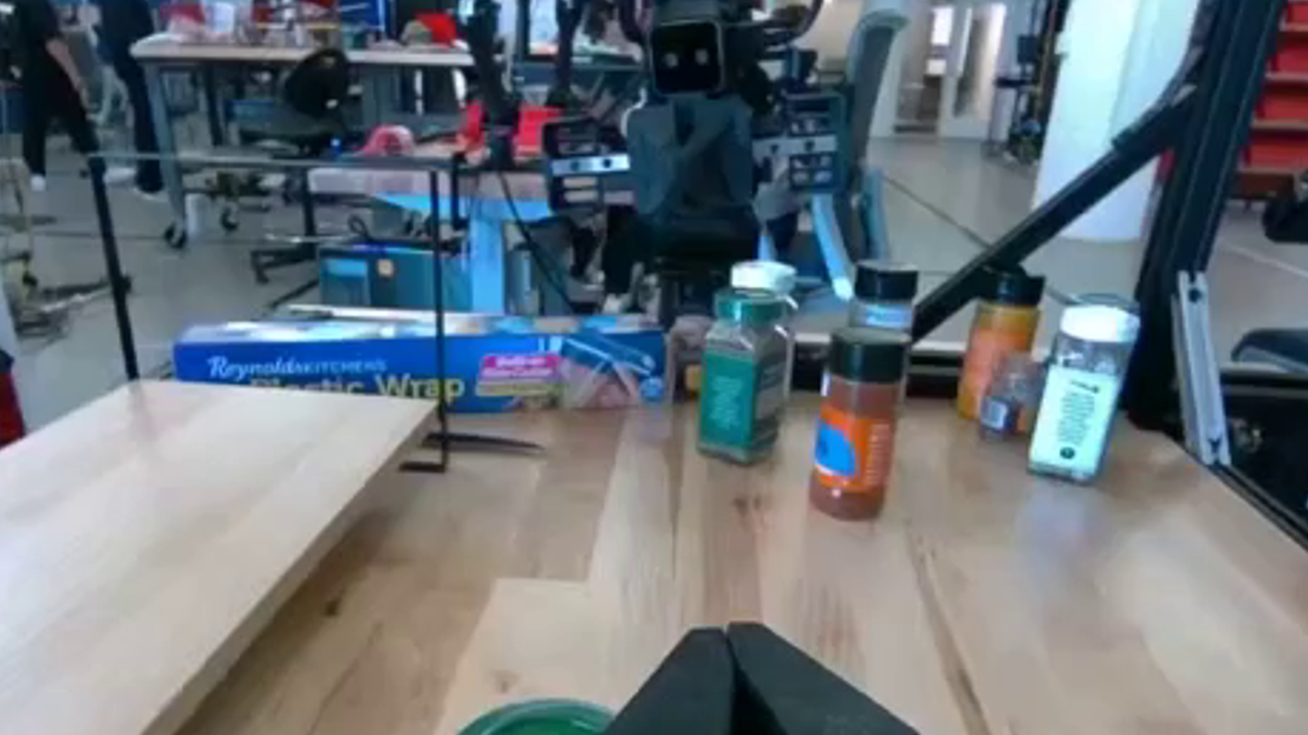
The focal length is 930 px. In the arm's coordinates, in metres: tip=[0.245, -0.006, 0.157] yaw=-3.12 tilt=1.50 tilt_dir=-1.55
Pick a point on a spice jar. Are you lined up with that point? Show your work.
Spice jar: at (862, 383)
Spot straight below the gripper: below the picture
Gap right in the picture ≈ 0.108 m
Gap up in the picture ≈ 0.398 m
Picture right, in the arm's axes = (cos(yaw), sin(yaw)) = (cos(-3.12), sin(-3.12)) = (-1.000, -0.022)
Picture up, in the arm's axes = (-sin(yaw), cos(yaw)) = (0.022, -1.000)
Move = gap right · picture right + gap up · picture up = 0.108 · (-1.000, -0.022) + 0.398 · (0.022, -1.000) = (-0.099, -0.400) m
Target = tip + move = (0.245, -0.006) + (-0.099, -0.400) = (0.146, -0.406) m
Length of the move = √((-0.099)² + (-0.400)²) = 0.412 m
Lined up (within 0.02 m)? 0.412 ≥ 0.02, so no
